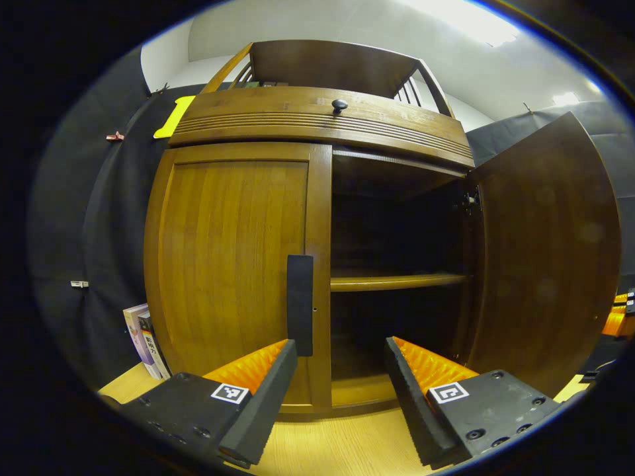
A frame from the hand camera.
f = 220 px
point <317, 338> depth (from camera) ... 0.261 meters
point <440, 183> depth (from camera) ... 0.400 meters
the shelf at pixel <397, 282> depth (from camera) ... 0.289 meters
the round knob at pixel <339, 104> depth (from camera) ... 0.278 meters
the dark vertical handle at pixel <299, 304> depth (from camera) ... 0.227 meters
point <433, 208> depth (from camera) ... 0.451 meters
